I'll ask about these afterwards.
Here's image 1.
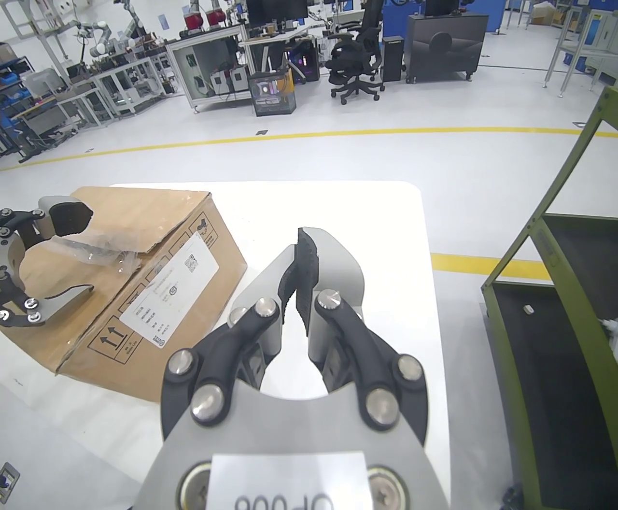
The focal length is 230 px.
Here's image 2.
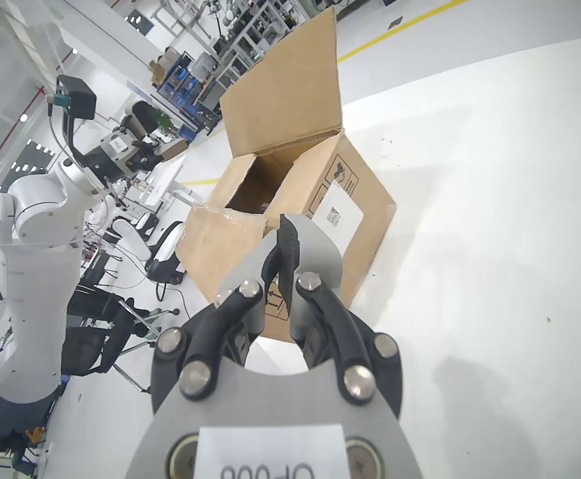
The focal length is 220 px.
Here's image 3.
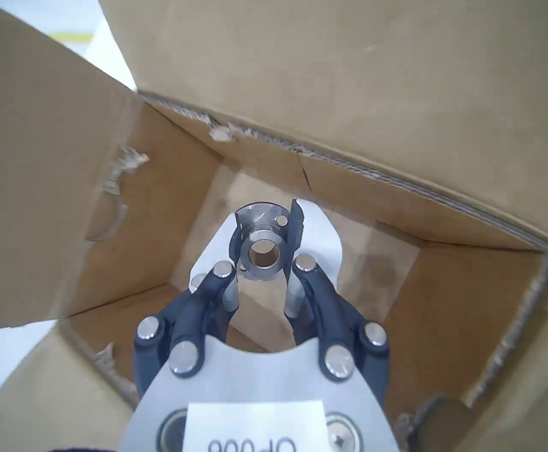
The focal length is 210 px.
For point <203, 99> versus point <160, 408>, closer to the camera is point <160, 408>.
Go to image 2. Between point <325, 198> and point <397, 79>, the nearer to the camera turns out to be point <325, 198>.
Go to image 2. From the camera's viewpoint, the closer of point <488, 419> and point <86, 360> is point <488, 419>.
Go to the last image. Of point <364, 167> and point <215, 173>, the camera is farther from point <215, 173>.
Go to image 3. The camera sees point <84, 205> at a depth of 0.6 feet.
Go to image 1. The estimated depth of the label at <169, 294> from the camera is 0.9 feet.
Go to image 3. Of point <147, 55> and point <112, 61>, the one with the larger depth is point <112, 61>.
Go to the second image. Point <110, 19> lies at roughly 14.3 feet from the camera.
